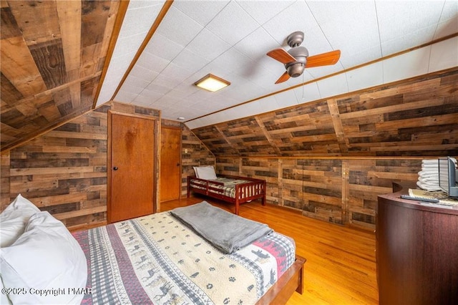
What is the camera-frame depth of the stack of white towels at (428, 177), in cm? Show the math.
Opposite edges: (428, 159), (428, 190)
Actual size across the line of sight ≈ 30.5 cm
Size in the image = 190 − 159 = 31 px
Focal length ≈ 160 px
Distance from the camera = focal length × actual size / size in the image = 160 × 30.5 / 31 = 157.4 cm
